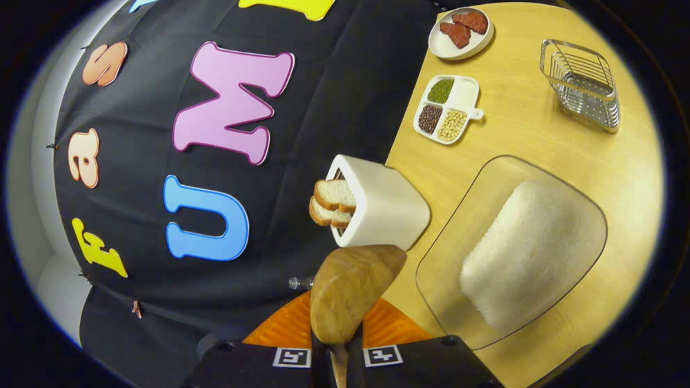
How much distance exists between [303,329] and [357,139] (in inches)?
23.57

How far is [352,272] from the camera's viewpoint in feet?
0.309

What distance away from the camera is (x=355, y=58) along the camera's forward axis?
533 mm

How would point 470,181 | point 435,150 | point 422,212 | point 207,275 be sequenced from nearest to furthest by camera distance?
point 470,181 → point 422,212 → point 435,150 → point 207,275

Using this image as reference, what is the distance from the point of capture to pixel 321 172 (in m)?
0.634

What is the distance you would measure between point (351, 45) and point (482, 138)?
0.489m

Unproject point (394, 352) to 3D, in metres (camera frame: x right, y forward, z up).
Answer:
(0.020, 0.062, -0.068)

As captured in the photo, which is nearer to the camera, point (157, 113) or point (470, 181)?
point (470, 181)

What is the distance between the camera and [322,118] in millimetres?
579

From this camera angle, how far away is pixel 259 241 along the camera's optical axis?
25.85 inches

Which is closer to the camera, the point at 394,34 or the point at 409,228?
the point at 409,228

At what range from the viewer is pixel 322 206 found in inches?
14.51

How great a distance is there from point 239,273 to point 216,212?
0.270 meters

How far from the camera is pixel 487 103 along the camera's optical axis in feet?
0.956

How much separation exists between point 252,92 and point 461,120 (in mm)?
505

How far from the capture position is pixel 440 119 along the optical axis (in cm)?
39.0

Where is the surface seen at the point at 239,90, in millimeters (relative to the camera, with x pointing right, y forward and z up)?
(-277, 484, 314)

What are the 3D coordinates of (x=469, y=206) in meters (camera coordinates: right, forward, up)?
(0.201, 0.318, -0.024)

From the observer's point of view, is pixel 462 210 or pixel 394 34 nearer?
pixel 462 210

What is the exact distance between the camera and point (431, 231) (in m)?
0.387

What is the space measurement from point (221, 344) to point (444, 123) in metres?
0.462

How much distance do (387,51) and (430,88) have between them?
269mm

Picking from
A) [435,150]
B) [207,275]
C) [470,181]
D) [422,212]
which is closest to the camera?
[470,181]
